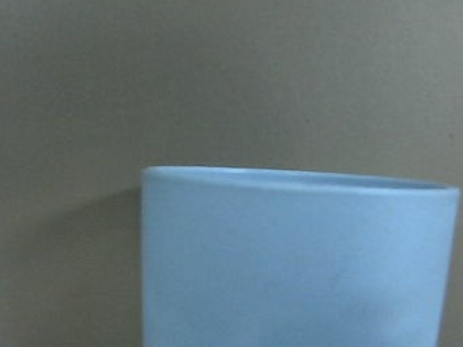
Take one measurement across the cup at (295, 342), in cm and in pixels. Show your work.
Physical size ≈ 9.0 cm
Edges: (145, 342), (436, 342)
Size in the image = 436 - 145 = 291 px
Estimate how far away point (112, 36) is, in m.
0.181
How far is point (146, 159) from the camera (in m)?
0.183
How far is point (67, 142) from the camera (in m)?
0.178
